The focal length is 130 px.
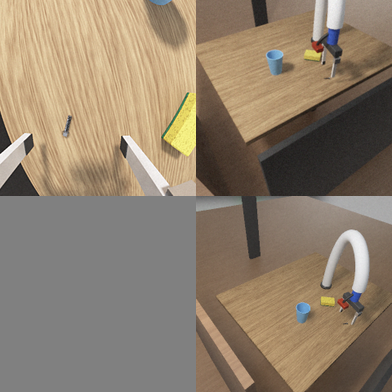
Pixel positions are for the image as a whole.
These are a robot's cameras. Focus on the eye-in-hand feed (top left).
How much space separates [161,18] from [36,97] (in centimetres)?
24.2

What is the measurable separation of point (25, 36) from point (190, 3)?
0.34 meters

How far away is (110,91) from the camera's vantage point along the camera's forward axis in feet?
0.59

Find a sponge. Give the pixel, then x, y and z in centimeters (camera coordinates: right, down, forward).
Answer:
(188,123), at (14.2, 3.9, 16.5)

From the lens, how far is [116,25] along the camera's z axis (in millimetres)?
171

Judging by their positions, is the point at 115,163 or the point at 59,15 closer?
the point at 59,15

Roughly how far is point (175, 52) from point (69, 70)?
0.585 feet

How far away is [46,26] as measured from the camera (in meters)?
0.16

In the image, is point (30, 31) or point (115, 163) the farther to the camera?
point (115, 163)

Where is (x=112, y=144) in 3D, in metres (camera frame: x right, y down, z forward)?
(0.022, 0.072, 0.191)

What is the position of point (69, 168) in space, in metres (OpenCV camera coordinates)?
(-0.046, 0.118, 0.189)

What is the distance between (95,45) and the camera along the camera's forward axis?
17.2 cm

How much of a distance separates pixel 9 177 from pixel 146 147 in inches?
17.86

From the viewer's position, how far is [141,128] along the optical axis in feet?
0.63

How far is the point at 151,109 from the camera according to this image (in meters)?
0.19

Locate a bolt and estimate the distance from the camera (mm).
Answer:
(67, 126), 173 mm

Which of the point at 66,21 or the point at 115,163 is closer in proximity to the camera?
the point at 66,21

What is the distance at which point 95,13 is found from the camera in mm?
166

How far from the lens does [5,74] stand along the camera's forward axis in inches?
6.36
